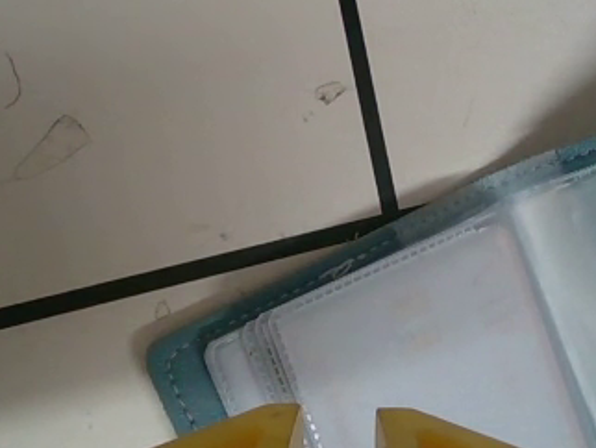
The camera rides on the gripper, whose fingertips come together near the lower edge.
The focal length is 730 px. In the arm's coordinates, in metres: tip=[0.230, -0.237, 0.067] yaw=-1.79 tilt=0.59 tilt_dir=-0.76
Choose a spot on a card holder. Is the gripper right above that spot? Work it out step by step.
Card holder: pixel (184, 374)
Going straight down, the gripper lands at: (252, 359)
Offset right in the picture ≈ -0.013 m
Offset up in the picture ≈ -0.003 m
Picture right, in the arm's axes = (cos(yaw), sin(yaw)) = (cos(-1.79), sin(-1.79)) = (-0.217, -0.976)
Picture up, in the arm's axes = (-sin(yaw), cos(yaw)) = (0.976, -0.217)
Move = offset right × picture right + offset up × picture up = -0.013 × (-0.217, -0.976) + (-0.003) × (0.976, -0.217) = (0.000, 0.013) m
Goal = tip + move = (0.230, -0.237) + (0.000, 0.013) = (0.230, -0.224) m
Length of the move = √(0.000² + 0.013²) = 0.013 m
Lined up (within 0.02 m)? 0.013 < 0.02, so yes
